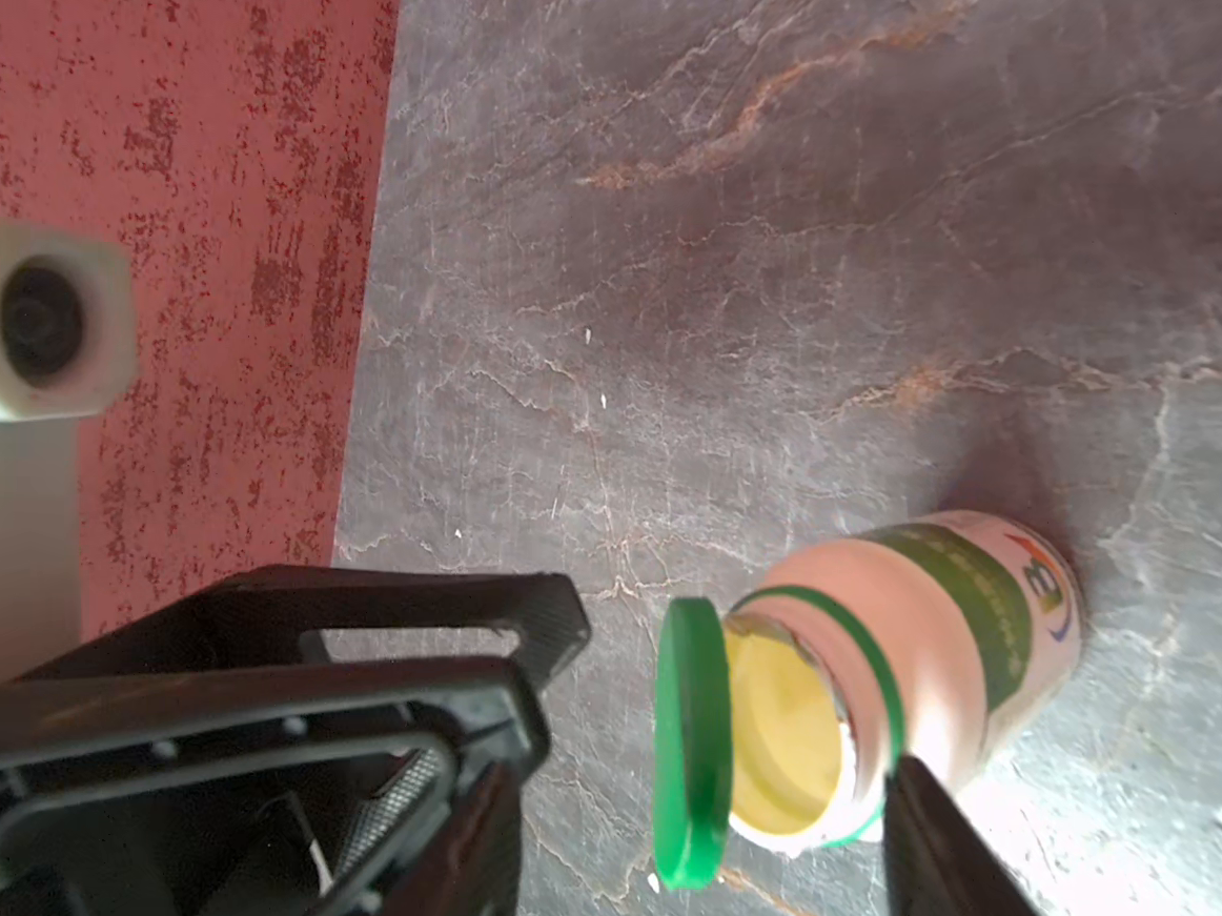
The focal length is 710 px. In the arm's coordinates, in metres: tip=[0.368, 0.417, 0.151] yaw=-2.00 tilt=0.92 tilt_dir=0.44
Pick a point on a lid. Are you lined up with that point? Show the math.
Lid: pixel (707, 810)
Where the gripper would land if lowered vertically: (799, 748)
Gap right in the image ≈ -0.004 m
Gap up in the image ≈ -0.005 m
Image right, in the arm's axes = (cos(yaw), sin(yaw)) = (cos(-2.00), sin(-2.00)) = (-0.416, -0.909)
Image up, in the arm's axes = (-sin(yaw), cos(yaw)) = (0.909, -0.416)
Move = gap right × image right + gap up × image up = -0.004 × (-0.416, -0.909) + (-0.005) × (0.909, -0.416) = (-0.003, 0.006) m
Goal = tip + move = (0.368, 0.417) + (-0.003, 0.006) = (0.365, 0.423) m
Distance to move = √((-0.003)² + 0.006²) = 0.007 m
Lined up (within 0.02 m)? 0.007 < 0.02, so yes
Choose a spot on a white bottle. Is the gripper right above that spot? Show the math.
White bottle: pixel (903, 639)
Where the gripper would land if lowered vertically: (799, 748)
Gap right in the image ≈ 0.007 m
Gap up in the image ≈ 0.013 m
Image right, in the arm's axes = (cos(yaw), sin(yaw)) = (cos(-2.00), sin(-2.00)) = (-0.416, -0.909)
Image up, in the arm's axes = (-sin(yaw), cos(yaw)) = (0.909, -0.416)
Move = gap right × image right + gap up × image up = 0.007 × (-0.416, -0.909) + 0.013 × (0.909, -0.416) = (0.009, -0.012) m
Goal = tip + move = (0.368, 0.417) + (0.009, -0.012) = (0.377, 0.405) m
Distance to move = √(0.009² + (-0.012)²) = 0.015 m
Lined up (within 0.02 m)? 0.015 < 0.02, so yes
